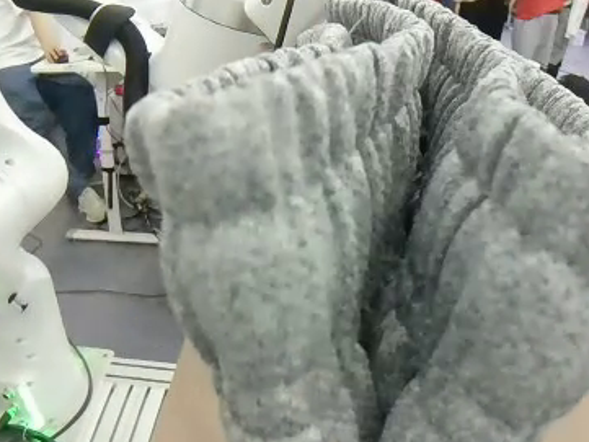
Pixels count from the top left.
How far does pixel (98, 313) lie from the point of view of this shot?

Approximately 2.246 meters

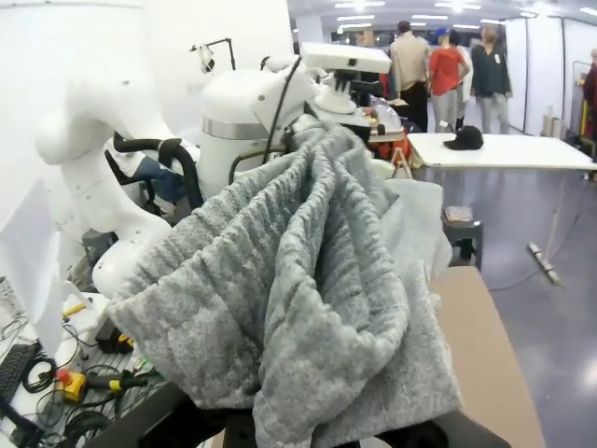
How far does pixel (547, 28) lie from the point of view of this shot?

Approximately 3.361 meters

